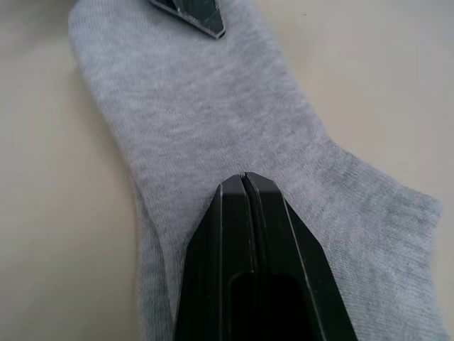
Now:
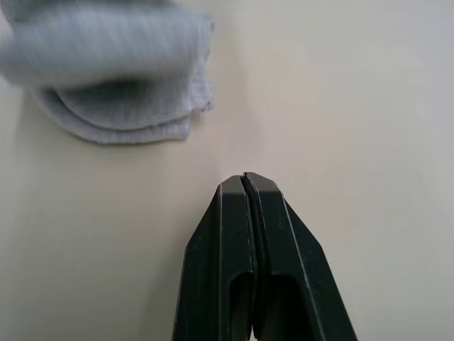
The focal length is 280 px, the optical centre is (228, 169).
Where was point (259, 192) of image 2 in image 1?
on the gripper
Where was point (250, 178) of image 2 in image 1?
on the gripper
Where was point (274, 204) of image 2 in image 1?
on the gripper
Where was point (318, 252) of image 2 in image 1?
on the gripper
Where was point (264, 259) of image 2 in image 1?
on the gripper
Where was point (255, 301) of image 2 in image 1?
on the gripper
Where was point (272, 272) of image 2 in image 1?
on the gripper
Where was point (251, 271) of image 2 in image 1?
on the gripper
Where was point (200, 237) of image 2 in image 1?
on the gripper
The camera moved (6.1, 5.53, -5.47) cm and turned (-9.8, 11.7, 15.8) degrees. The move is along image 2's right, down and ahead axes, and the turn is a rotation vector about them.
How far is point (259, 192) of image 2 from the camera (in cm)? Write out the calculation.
Same point in image 1: it moves with the camera, so can't triangulate
Depth ≈ 7.2 cm
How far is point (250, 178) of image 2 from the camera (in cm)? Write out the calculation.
Same point in image 1: it moves with the camera, so can't triangulate
Depth ≈ 8.3 cm
